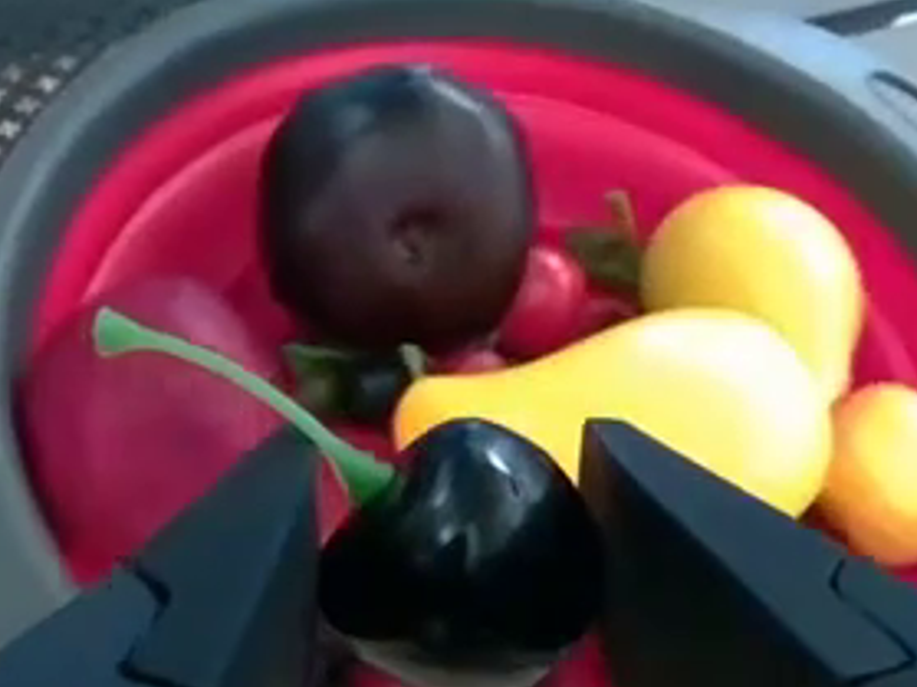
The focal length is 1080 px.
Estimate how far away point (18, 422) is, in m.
0.169
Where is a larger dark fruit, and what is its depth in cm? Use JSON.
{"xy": [392, 175], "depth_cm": 19.3}
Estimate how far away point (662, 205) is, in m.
0.253
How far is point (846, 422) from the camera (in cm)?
19.4
